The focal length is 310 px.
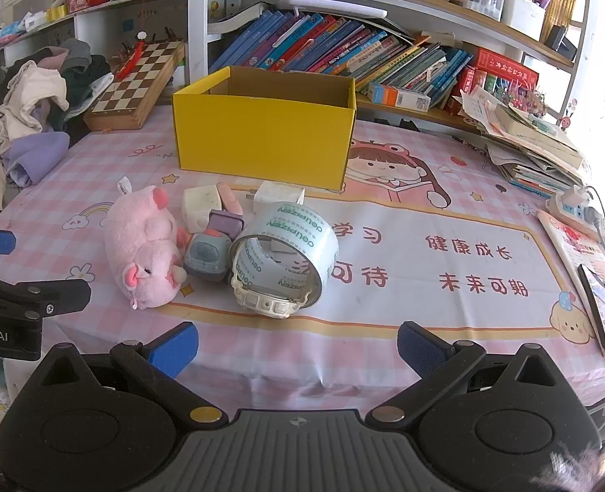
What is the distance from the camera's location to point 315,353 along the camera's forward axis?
24.2 centimetres

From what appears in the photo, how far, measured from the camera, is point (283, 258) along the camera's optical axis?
303mm

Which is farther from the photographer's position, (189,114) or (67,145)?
(67,145)

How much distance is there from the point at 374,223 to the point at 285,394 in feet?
0.770

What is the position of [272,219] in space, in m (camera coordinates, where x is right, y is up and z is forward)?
(-0.023, 0.020, 0.235)

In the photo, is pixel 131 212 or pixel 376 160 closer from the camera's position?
pixel 131 212

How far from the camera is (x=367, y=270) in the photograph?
319 millimetres

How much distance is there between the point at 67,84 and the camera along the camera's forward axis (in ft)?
1.540

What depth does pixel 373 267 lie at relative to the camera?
1.053 feet

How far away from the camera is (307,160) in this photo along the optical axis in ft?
1.295

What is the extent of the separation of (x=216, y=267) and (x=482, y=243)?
341 mm

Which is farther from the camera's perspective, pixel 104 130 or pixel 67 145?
pixel 104 130

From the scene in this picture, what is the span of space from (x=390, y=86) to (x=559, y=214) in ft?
1.552

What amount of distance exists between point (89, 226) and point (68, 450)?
373 millimetres

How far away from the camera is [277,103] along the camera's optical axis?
1.135 ft

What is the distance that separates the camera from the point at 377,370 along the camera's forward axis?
235mm

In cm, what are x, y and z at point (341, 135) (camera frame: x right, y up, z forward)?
(4.9, 13.6, 36.6)

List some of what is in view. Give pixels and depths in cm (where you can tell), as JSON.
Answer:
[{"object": "white watch", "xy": [264, 302], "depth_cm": 22.7}, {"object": "pink plush pig", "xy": [145, 246], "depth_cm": 23.5}, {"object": "white eraser", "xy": [201, 206], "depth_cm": 32.3}, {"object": "small grey toy car", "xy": [207, 257], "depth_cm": 25.1}, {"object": "phone", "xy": [601, 306]}, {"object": "open yellow box", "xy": [264, 130], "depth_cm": 37.2}]
